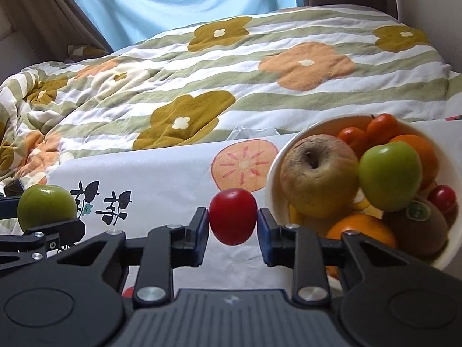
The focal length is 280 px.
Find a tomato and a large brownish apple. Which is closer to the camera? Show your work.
Tomato: at (232, 208), depth ≈ 13.4 cm
Large brownish apple: at (318, 179), depth ≈ 21.0 cm
Compare the depths: 13.4 < 21.0
Answer: tomato
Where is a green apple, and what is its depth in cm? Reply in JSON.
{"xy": [390, 169], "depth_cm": 18.0}
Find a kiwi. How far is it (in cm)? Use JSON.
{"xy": [419, 228], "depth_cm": 17.6}
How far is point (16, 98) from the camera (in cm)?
87.8
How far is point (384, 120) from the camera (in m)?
0.254
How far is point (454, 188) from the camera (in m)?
0.199
